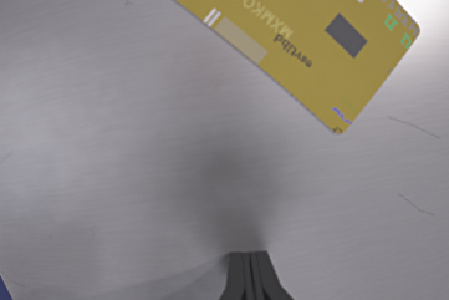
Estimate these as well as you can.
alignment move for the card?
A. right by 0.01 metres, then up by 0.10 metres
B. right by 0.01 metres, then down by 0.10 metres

A

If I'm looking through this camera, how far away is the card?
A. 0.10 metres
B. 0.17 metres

A

